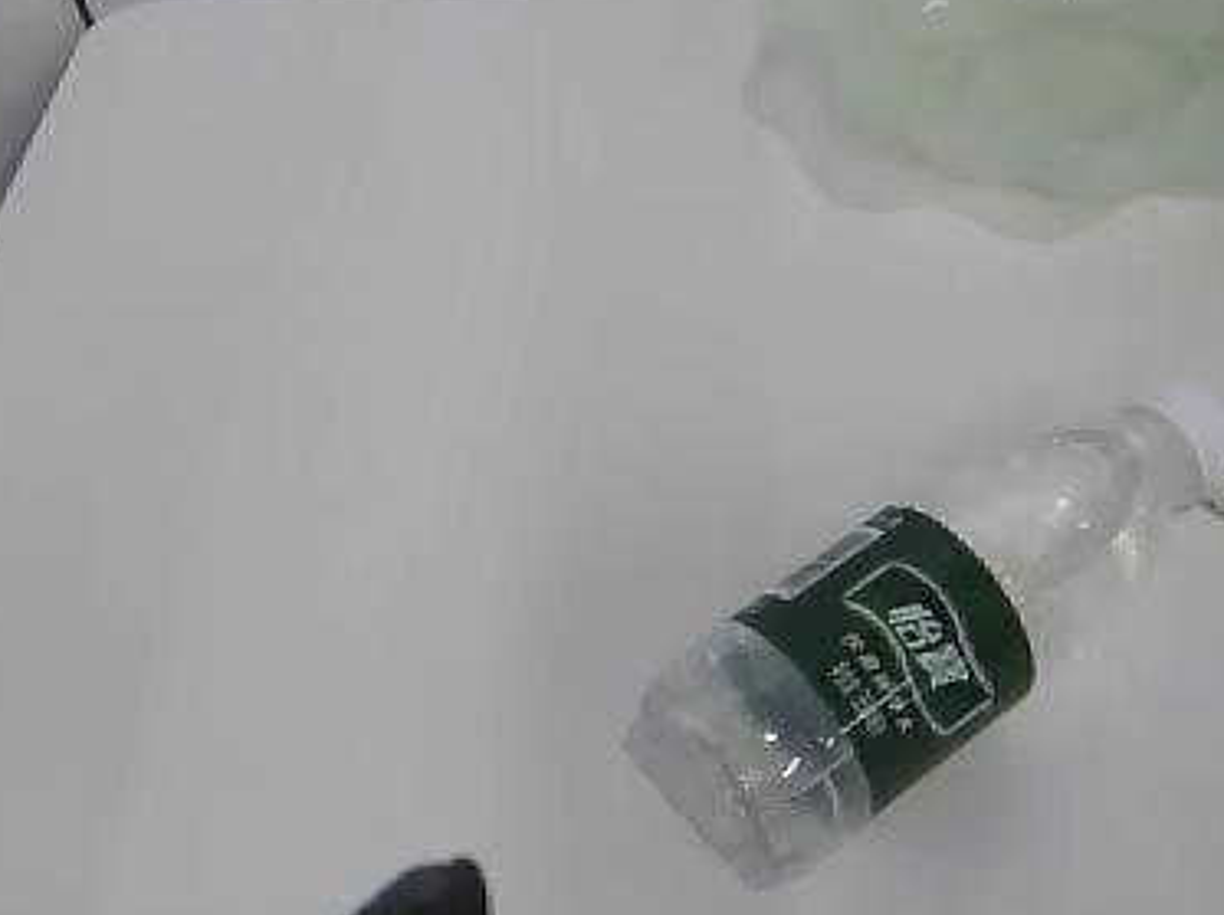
Input: Is the bottle seen at (861, 670) narrow enough to fit between gripper fingers opened all the way to 3 cm?
(A) No
(B) Yes
Output: (A) No
Input: For the bottle seen at (861, 670) to end up horizontally centred in the image, which way sideways does it need to move?
(A) left
(B) right
Output: (A) left
